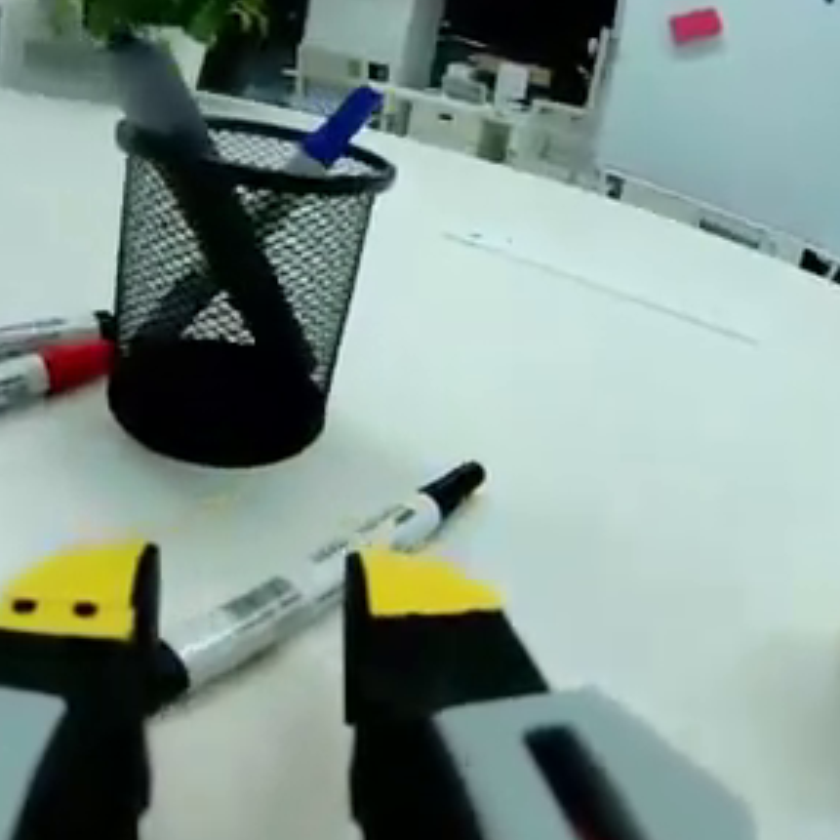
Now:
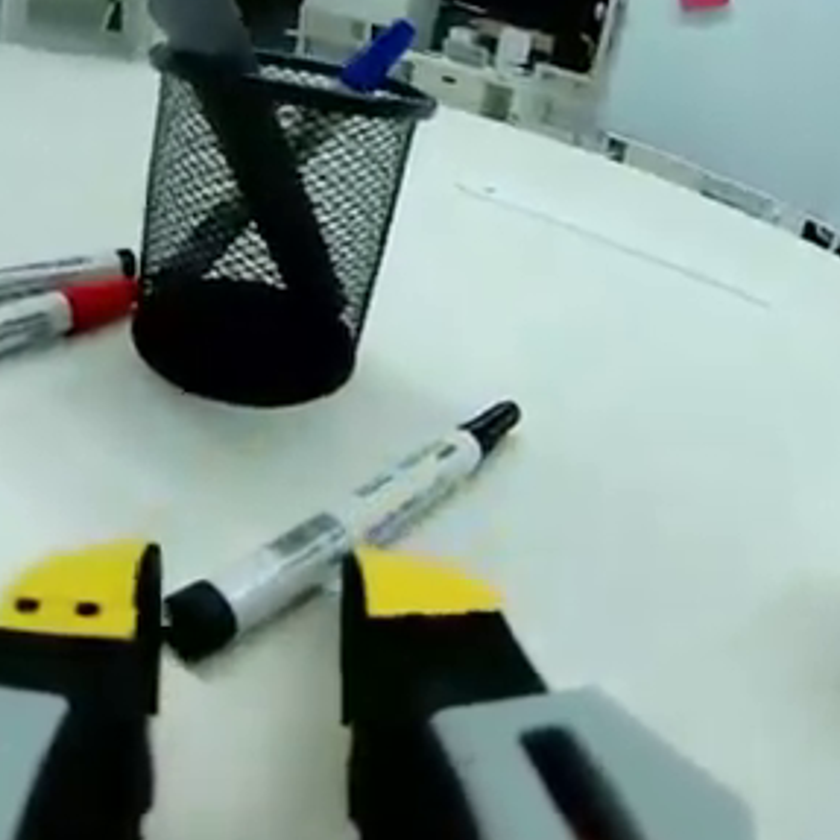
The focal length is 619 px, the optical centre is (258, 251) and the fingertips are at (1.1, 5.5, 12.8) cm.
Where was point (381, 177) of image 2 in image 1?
[339, 249]
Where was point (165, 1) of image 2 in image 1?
[124, 84]
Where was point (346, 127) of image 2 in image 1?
[300, 205]
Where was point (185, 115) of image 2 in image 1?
[151, 191]
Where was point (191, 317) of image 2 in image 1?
[165, 379]
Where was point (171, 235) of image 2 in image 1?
[145, 302]
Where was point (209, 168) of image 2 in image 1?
[178, 240]
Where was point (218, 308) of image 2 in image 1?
[191, 369]
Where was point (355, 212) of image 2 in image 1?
[317, 280]
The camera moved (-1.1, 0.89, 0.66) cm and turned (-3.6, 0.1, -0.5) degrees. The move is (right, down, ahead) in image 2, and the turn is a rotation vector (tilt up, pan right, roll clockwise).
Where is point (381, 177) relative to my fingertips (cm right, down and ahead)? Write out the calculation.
Match in image 1: (339, 249)
Lens distortion: small
Without the rotation = (339, 249) rotated by (3.6, -0.1, 0.5) degrees = (338, 211)
Parallax in x = 338 - 381 = -43 px
Pixels from centre = 338 - 258 = 80 px
Depth = (focal length * move right - pixels from centre * move ahead) / parallax = (619 * (-1.1) - 80 * 0.66) / (-43) = (-680.9 - 52.8) / (-43) = -733.7 / (-43) = 17.1 cm
Right of the camera = (x - centre x) * depth / focal length = (381 - 258) * 17.1 / 619 = 3.4 cm
Down from the camera = (y - centre y) * depth / focal length = (177 - 251) * 17.1 / 619 = -2.0 cm
From the fingertips = (right, down, depth) - fingertips = (3.4, -2.0, 17.1) - (1.1, 5.5, 12.8) = (2.3, -7.5, 4.3) cm
Would the fingertips close on that exact spot? no
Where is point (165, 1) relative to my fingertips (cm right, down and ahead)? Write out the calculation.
Match in image 1: (124, 84)
Lens distortion: large, but it has little effect on this depth
Without the rotation = (124, 84) rotated by (3.6, -0.1, 0.5) degrees = (122, 40)
Parallax in x = 122 - 165 = -43 px
Pixels from centre = 122 - 258 = -136 px
Depth = (focal length * move right - pixels from centre * move ahead) / parallax = (619 * (-1.1) - (-136) * 0.66) / (-43) = (-680.9 - (-89.76)) / (-43) = -591.14 / (-43) = 13.7 cm
Right of the camera ~ -2.2 cm
Down from the camera ~ -5.9 cm
From the fingertips = (right, down, depth) - fingertips = (-2.2, -5.9, 13.7) - (1.1, 5.5, 12.8) = (-3.3, -11.4, 0.9) cm
Would the fingertips close on that exact spot? no
